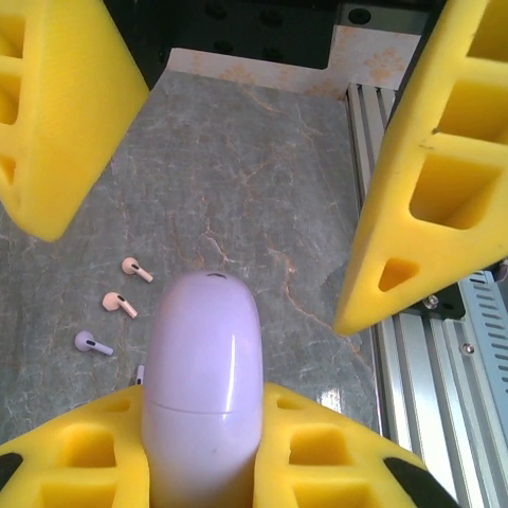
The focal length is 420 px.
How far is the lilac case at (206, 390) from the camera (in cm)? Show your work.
Physical size ≈ 1.9 cm
Edges: (143, 388), (262, 392)
Apparent size = sqrt((262 - 143)^2 + (392 - 388)^2) = 119 px
Depth = focal length * physical size / apparent size = 420 * 1.9 / 119 = 6.7 cm
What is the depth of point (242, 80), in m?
0.67
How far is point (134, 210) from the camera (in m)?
0.44
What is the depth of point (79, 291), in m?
0.38
